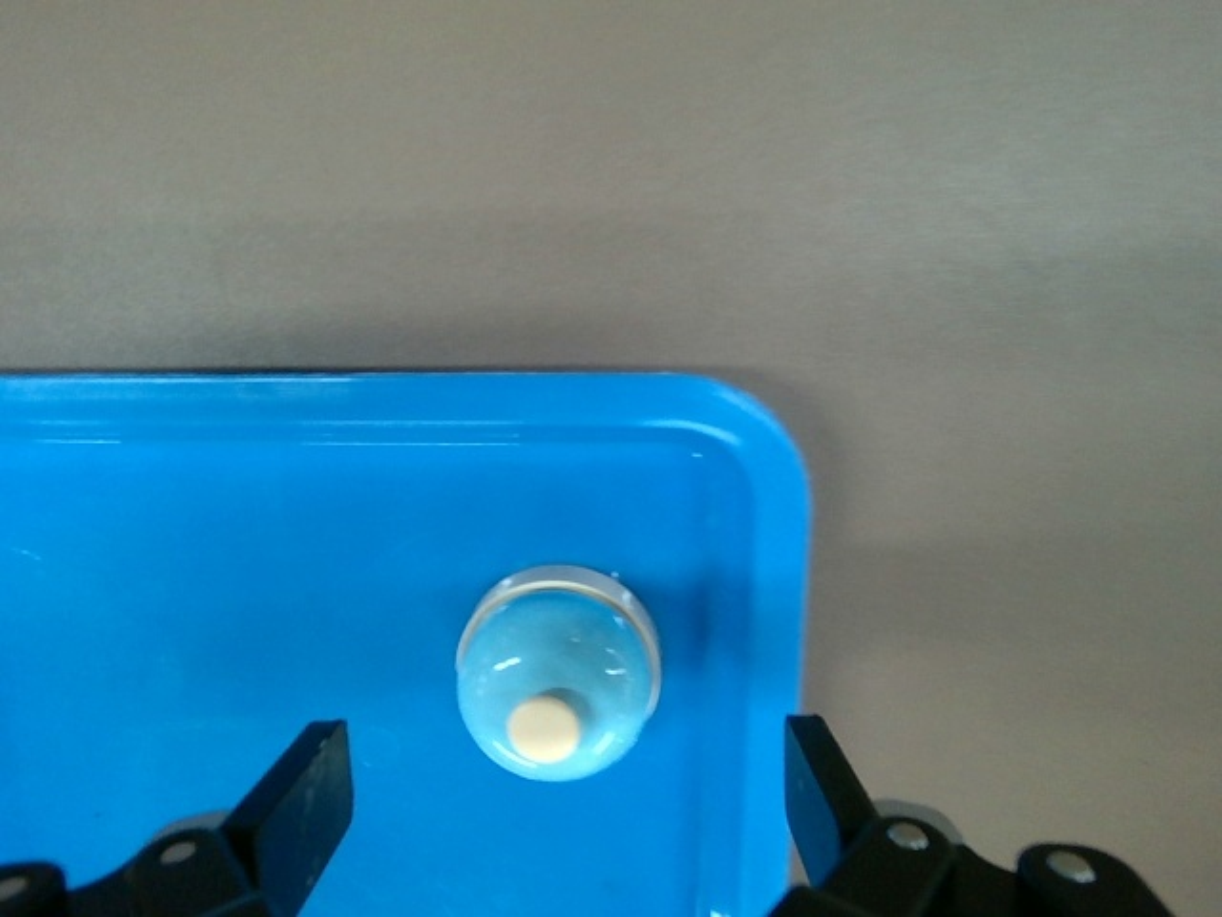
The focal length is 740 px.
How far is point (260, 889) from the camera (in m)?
0.112
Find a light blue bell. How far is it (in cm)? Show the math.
Position in the image: (560, 675)
Opposite edges: (558, 566), (558, 780)
Size in pixels = 780 − 566 = 214 px
Physical size ≈ 6.2 cm
Depth = focal length × physical size / size in pixels = 740 × 6.2 / 214 = 21.4 cm
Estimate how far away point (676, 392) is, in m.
0.192
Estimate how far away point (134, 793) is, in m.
0.267
